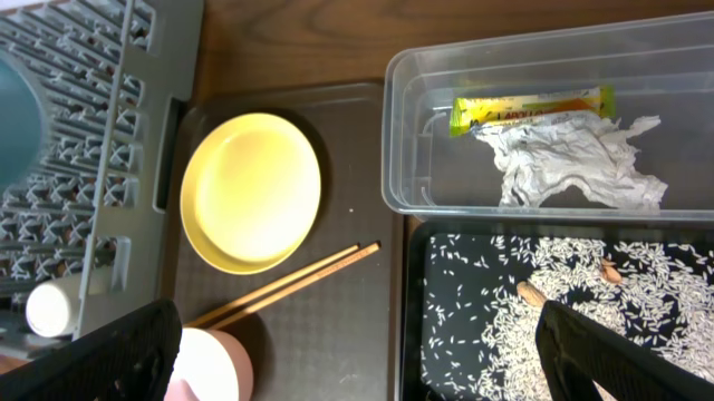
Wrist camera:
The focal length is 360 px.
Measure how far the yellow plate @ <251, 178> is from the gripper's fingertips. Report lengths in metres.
0.363 m.
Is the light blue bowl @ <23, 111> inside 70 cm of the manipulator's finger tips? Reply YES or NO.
YES.
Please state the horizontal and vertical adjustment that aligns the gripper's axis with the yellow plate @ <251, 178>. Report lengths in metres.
Left by 0.124 m, then down by 0.086 m.
